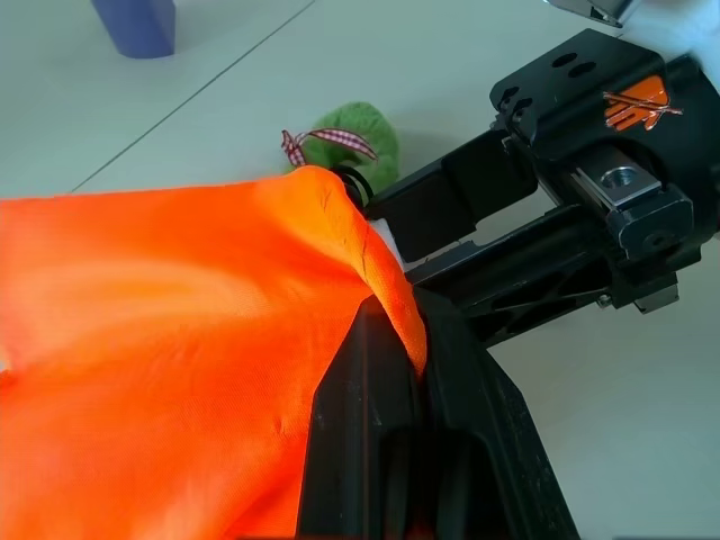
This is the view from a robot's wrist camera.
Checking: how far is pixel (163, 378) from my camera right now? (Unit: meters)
0.117 meters
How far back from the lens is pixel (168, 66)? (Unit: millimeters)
336 millimeters
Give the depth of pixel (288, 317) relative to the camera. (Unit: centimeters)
11.4 centimeters
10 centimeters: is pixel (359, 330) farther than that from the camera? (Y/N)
N
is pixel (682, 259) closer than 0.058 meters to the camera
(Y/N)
N
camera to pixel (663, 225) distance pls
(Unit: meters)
0.091 meters
